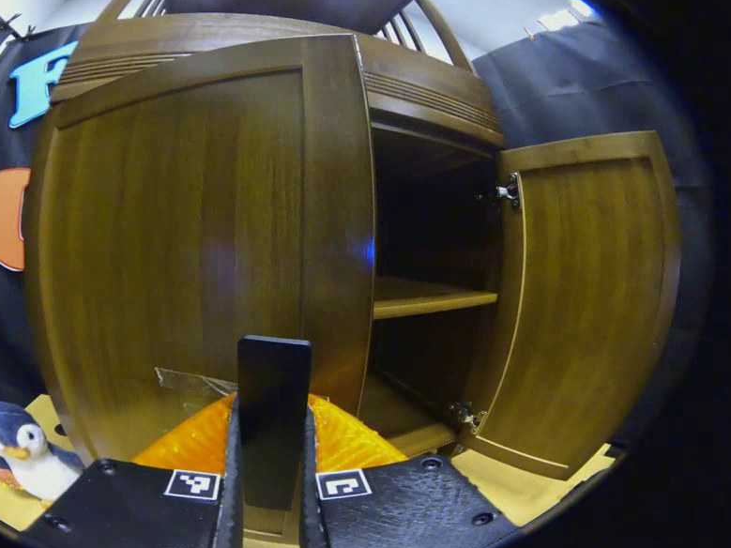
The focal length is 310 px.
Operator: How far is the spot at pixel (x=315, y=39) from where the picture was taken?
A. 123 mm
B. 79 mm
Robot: A
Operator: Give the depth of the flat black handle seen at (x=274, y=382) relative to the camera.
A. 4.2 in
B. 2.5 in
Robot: A
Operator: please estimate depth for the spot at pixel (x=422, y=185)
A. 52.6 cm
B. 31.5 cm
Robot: A
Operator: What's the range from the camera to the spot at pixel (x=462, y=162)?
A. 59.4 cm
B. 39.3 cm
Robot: B
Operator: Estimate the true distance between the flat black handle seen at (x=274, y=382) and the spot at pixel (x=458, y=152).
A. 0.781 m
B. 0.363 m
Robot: B
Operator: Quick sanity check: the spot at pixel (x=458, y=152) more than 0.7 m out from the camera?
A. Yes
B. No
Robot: B
